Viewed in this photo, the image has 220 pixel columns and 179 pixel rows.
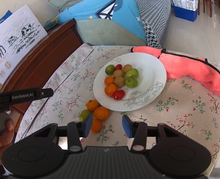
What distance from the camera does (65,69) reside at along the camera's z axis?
1.390ft

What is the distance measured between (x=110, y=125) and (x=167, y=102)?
13.9 cm

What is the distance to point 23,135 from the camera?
299 millimetres

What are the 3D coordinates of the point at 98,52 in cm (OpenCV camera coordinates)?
(-4.8, -16.3, 45.4)

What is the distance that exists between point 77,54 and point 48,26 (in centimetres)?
36.9

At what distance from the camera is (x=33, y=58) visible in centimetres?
31.5

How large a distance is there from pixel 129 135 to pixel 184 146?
0.054m

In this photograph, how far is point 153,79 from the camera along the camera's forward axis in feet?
0.838

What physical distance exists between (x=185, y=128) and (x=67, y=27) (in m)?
0.552

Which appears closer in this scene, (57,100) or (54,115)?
(54,115)

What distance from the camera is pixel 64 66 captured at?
42.5cm

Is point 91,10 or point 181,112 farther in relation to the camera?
point 91,10

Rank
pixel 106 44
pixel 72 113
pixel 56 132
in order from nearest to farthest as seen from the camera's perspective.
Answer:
pixel 56 132, pixel 72 113, pixel 106 44

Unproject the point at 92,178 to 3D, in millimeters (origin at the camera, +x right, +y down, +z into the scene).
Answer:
(-7, 39, 34)

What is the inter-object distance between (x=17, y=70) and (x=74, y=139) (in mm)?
381

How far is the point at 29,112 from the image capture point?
0.331m

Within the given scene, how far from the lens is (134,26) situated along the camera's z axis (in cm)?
33.1

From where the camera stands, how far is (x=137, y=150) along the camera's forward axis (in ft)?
0.180

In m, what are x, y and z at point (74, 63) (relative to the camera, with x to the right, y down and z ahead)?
(-0.159, -0.116, 0.447)

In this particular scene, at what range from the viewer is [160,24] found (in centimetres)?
59.3

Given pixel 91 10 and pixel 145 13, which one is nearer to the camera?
pixel 91 10

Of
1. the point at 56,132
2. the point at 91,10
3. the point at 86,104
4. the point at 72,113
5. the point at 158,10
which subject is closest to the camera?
the point at 56,132

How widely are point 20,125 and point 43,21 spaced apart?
729mm
